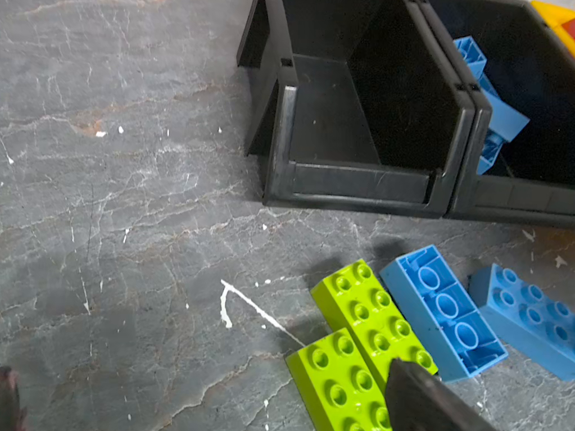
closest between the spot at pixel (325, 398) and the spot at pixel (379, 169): the spot at pixel (325, 398)
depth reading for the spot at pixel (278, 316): 23 cm
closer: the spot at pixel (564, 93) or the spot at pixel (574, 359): the spot at pixel (574, 359)
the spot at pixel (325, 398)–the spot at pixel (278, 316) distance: 5 cm
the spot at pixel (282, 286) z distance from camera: 24 cm
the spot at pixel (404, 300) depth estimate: 25 cm
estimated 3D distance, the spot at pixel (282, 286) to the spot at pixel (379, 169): 9 cm
